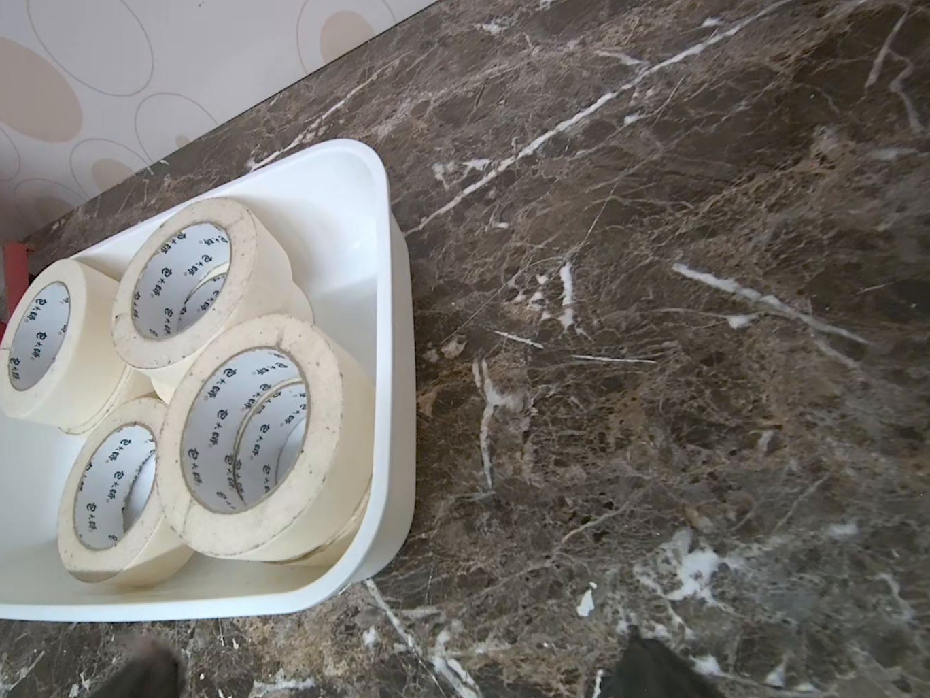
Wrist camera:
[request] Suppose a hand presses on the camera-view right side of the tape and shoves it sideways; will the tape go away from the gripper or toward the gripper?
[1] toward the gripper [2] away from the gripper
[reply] 2
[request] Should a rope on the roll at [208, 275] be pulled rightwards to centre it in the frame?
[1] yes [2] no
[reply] 1
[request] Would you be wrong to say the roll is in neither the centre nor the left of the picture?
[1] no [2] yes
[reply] 2
